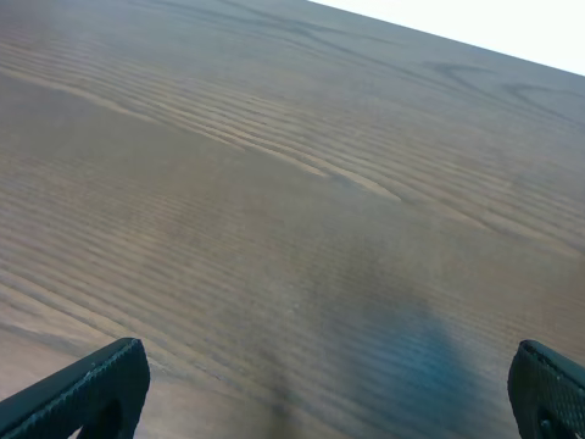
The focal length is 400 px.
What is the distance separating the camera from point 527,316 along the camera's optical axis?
0.814ft

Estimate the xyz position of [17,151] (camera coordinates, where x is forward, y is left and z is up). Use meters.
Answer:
(0.321, 0.211, 0.052)

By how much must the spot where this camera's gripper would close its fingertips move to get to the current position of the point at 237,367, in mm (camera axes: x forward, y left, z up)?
(124, 37, -47)

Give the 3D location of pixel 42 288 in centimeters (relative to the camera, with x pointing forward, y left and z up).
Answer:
(24.5, 14.7, -4.1)

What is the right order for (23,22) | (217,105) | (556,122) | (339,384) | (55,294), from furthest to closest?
(23,22) > (556,122) > (217,105) > (55,294) > (339,384)

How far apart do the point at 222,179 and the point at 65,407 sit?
0.828ft

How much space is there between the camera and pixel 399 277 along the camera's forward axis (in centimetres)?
26.3

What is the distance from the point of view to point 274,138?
35.3 centimetres

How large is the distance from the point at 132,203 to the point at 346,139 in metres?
0.188

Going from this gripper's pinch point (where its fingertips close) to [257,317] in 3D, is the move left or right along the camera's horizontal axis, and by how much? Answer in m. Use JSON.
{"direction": "left", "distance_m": 0.027}

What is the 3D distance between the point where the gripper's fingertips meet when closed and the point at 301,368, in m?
0.134

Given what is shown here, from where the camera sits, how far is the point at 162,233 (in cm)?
27.7

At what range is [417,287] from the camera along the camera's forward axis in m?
0.259

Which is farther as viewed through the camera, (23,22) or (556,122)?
(23,22)

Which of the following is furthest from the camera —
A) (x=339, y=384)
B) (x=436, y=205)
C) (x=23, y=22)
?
(x=23, y=22)

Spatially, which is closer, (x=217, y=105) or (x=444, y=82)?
(x=217, y=105)

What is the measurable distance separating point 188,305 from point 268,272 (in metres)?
0.053

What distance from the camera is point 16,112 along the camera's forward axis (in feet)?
1.158

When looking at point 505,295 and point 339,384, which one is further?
point 505,295

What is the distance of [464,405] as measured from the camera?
20.9 cm

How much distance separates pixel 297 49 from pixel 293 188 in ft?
0.776

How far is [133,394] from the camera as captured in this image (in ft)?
0.306

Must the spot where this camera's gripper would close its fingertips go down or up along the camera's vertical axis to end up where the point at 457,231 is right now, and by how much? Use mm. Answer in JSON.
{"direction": "up", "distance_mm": 25}

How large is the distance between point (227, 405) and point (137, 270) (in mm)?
103

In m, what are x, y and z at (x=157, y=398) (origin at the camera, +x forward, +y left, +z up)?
(0.207, 0.068, -0.091)

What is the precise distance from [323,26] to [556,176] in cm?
34.2

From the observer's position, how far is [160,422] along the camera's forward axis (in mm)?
199
